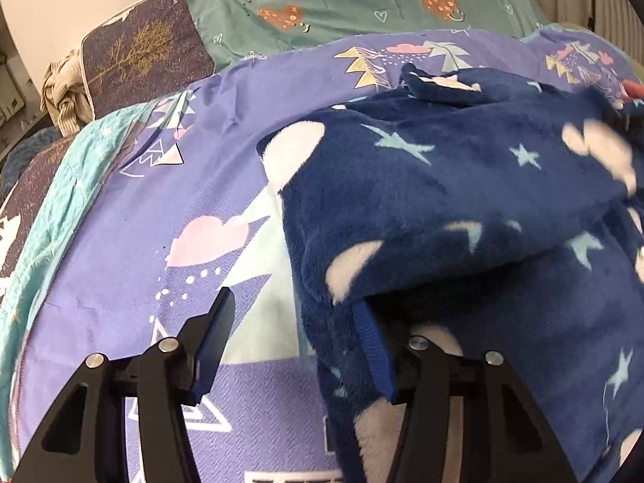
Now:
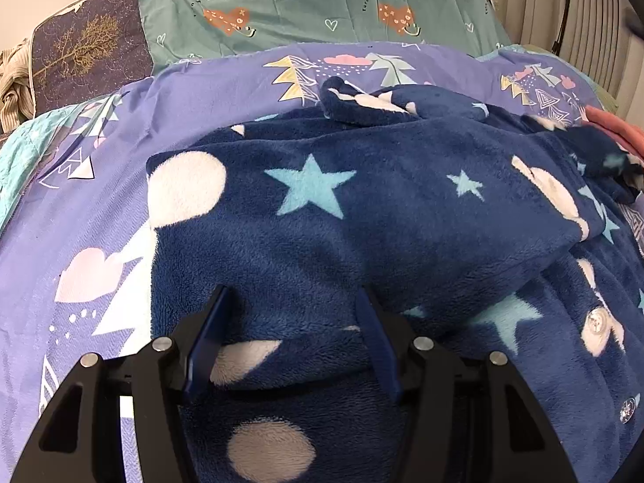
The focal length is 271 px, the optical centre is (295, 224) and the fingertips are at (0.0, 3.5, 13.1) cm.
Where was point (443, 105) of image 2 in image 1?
[504, 85]
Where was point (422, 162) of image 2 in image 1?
[487, 139]
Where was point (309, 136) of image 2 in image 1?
[395, 118]
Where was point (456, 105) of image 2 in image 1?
[514, 84]
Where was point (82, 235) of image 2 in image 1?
[191, 206]
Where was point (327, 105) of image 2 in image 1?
[413, 87]
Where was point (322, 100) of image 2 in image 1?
[405, 83]
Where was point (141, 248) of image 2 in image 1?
[266, 209]
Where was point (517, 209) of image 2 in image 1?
[569, 174]
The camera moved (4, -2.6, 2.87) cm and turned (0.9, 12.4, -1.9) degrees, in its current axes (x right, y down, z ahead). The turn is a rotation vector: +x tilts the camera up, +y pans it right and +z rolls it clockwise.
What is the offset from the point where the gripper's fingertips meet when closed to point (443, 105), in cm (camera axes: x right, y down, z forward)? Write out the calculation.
In image 1: (504, 85)
Lens distortion: too large to triangulate
Estimated depth ≈ 23.0 cm
Right of the camera ≈ 15.3 cm
Down from the camera ≈ -12.3 cm
Offset = (right, down, depth) − fingertips = (15.3, -12.3, 23.0) − (0.0, 3.5, 13.1) = (15.3, -15.8, 9.9) cm
Would the fingertips close on that exact spot? no
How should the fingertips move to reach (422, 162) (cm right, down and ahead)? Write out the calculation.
In image 1: (487, 139)
Lens distortion: too large to triangulate
Estimated depth ≈ 15.7 cm
Right of the camera ≈ 8.2 cm
Down from the camera ≈ -3.9 cm
Offset = (right, down, depth) − fingertips = (8.2, -3.9, 15.7) − (0.0, 3.5, 13.1) = (8.2, -7.4, 2.6) cm
Would the fingertips close on that exact spot? no
